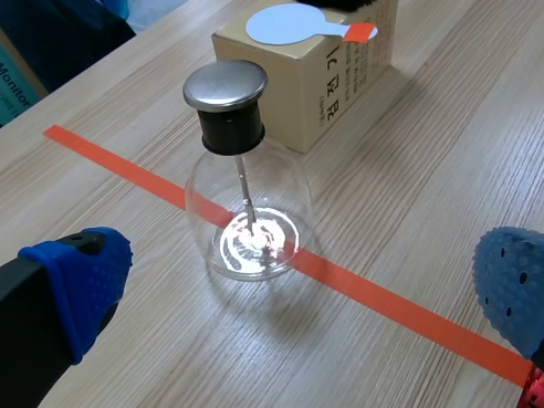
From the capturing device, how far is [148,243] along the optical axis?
0.376 meters

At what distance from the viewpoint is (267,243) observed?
31.2 centimetres

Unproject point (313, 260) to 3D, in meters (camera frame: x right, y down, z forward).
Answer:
(0.033, 0.045, 0.343)

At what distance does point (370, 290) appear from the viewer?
0.320m

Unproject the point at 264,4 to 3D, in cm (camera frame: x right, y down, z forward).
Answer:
(-0.7, -18.3, 41.0)

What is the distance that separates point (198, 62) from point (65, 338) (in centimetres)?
51.1

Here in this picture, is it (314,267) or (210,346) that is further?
(314,267)

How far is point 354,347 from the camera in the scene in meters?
0.293

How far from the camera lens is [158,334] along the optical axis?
31.9 cm

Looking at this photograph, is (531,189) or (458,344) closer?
(458,344)

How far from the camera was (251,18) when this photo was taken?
0.392 metres

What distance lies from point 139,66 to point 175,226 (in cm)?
28.2

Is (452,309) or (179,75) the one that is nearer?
(452,309)

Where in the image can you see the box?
[299, 77]

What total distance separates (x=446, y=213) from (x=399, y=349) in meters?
0.126

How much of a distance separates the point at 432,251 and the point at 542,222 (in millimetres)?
91

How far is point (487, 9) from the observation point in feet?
1.798

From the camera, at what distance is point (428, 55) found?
1.644ft
